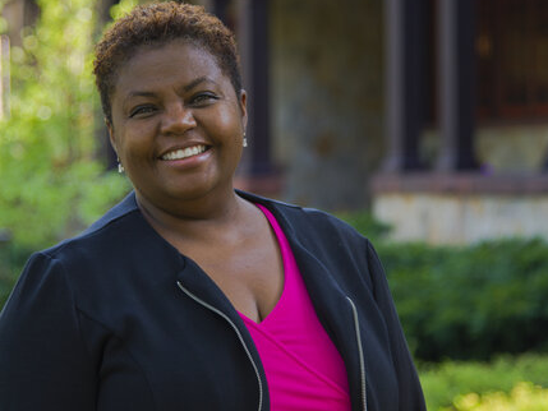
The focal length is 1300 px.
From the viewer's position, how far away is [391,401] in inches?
91.1

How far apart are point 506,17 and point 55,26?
6.09 m

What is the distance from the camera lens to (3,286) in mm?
13374

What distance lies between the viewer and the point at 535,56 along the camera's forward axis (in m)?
15.8

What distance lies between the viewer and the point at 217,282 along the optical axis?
226 centimetres

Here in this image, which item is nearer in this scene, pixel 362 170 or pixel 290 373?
pixel 290 373

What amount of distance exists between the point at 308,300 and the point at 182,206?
0.28 meters

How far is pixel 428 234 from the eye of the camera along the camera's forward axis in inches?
510

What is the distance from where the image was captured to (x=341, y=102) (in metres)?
17.2

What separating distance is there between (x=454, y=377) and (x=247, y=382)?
203 inches

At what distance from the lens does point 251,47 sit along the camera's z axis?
15.5 m

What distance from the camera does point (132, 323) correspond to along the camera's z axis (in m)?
2.09

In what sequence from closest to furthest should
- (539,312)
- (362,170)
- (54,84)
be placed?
(539,312)
(54,84)
(362,170)

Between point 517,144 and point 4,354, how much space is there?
1419 cm

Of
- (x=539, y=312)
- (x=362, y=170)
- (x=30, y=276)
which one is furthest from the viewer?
(x=362, y=170)

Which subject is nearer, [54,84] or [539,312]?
[539,312]

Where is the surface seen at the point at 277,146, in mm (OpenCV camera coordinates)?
(49, -767, 16801)

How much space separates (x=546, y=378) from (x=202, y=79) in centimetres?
506

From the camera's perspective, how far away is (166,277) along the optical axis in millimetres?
2183

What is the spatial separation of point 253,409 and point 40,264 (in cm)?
43

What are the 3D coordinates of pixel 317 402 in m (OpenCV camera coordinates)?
(0.07, 0.34, 2.22)

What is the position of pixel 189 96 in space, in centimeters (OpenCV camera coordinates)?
(-15, -19, 228)
